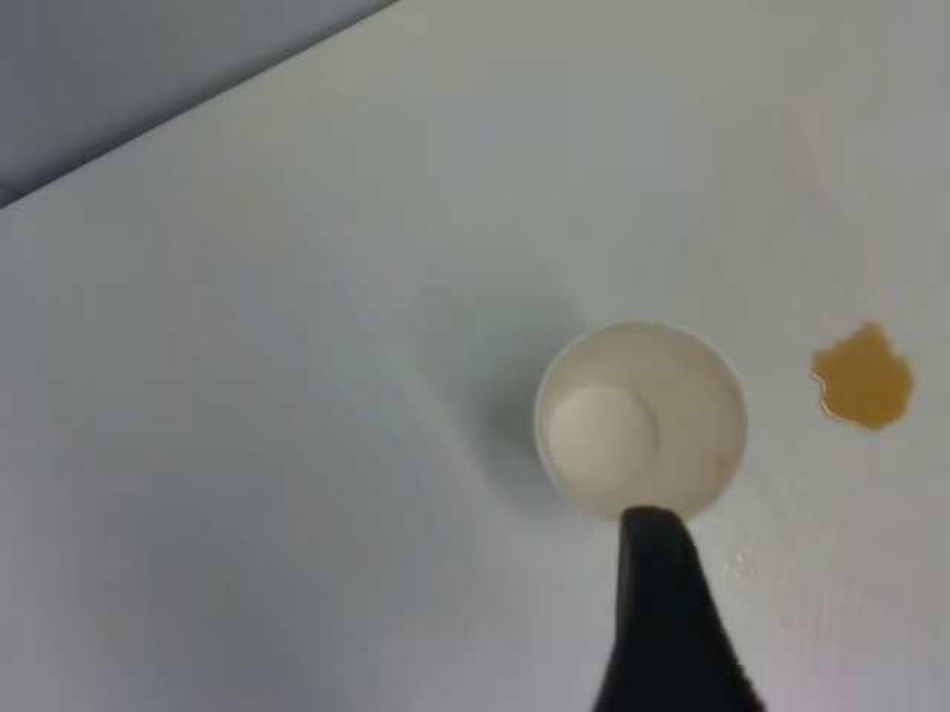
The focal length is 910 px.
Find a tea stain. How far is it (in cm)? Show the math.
Position in the image: (866, 378)
Edges: (822, 406), (905, 356)
Size in the image = √((905 − 822)² + (406 − 356)²) = 97 px
True size ≈ 5.2 cm
Depth = focal length × true size / size in the image = 910 × 5.2 / 97 = 48.8 cm
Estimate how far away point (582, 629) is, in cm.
47.2
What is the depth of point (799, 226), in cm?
50.2
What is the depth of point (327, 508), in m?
0.48
